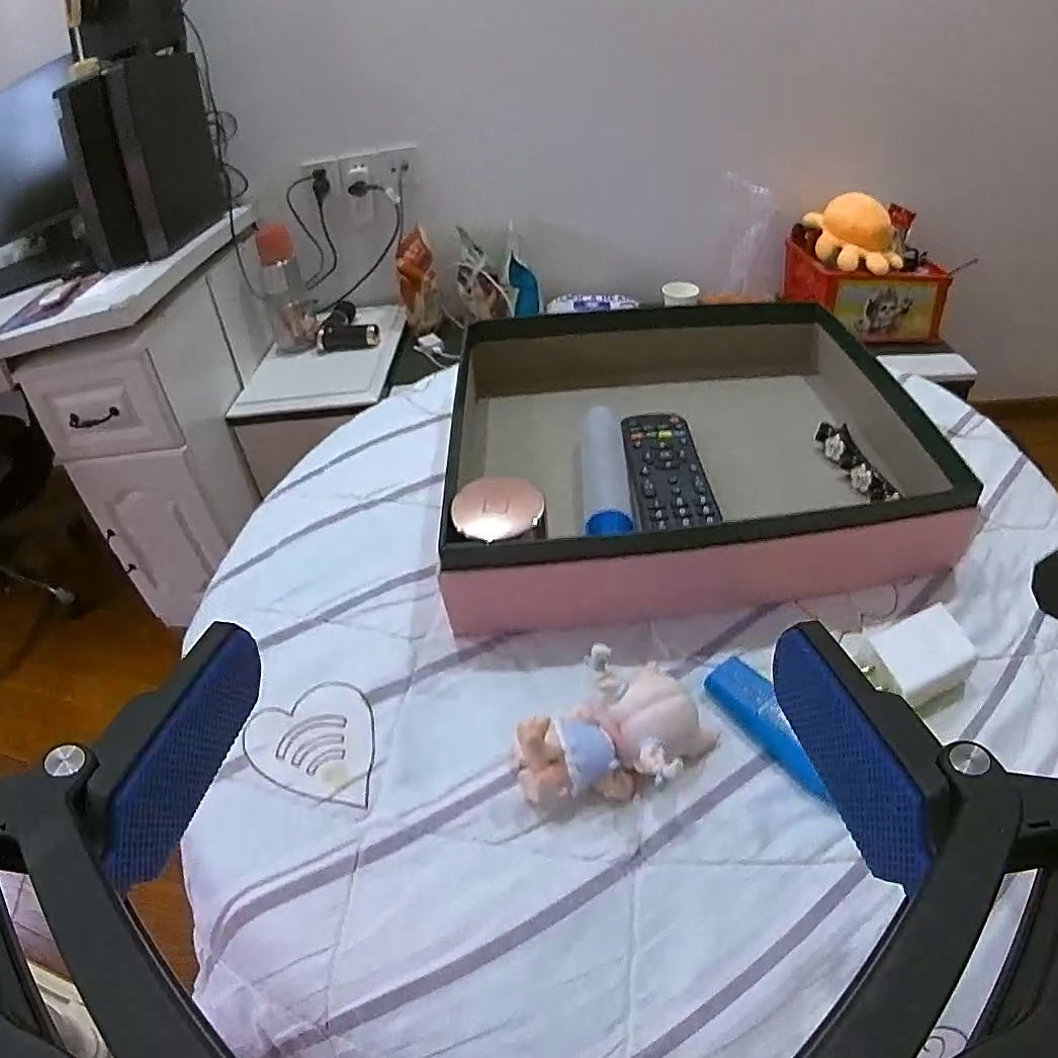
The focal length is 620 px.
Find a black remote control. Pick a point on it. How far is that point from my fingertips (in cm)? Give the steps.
Where the fingertips would meet: pixel (510, 609), depth: about 13.1 cm
Black remote control: pixel (669, 481), depth: about 34.7 cm
Ahead = object depth - fingertip depth = 34.7 - 13.1 = 21.6 cm
Right of the fingertips: about 9.0 cm
Down from the fingertips: about -1.5 cm
Distance = sqrt(ahead^2 + right^2 + down^2) = sqrt(21.6^2 + 9.0^2 + (-1.5)^2) = 23.4 cm
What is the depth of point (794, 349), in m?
0.458
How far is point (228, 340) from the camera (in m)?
1.086
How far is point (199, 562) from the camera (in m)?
1.067
